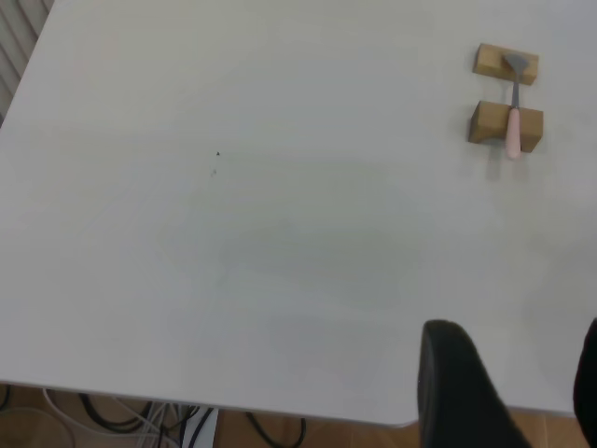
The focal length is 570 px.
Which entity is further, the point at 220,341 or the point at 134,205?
the point at 134,205

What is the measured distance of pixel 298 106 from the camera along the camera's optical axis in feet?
1.89

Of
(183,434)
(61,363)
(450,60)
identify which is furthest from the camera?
(183,434)

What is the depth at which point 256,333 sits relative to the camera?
0.47 metres

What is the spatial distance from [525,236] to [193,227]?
29.9 centimetres

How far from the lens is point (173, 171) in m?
0.54

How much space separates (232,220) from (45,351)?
0.19 m

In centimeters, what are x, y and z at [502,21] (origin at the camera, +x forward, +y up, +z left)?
(63.4, 23.0, -21.7)

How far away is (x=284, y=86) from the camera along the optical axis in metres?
0.59

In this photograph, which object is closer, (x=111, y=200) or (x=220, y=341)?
(x=220, y=341)

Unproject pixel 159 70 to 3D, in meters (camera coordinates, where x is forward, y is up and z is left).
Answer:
(0.594, 0.166, 0.149)

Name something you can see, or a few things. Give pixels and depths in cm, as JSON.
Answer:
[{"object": "spoon", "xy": [511, 117], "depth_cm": 53.4}]

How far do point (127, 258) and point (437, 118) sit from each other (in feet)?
1.07

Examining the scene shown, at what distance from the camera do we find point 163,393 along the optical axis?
1.476 ft

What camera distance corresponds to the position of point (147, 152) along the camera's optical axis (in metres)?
0.55

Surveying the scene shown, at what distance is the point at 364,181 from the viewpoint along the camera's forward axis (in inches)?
21.25

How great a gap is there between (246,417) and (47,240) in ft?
2.95

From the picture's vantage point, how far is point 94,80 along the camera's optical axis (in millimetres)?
586
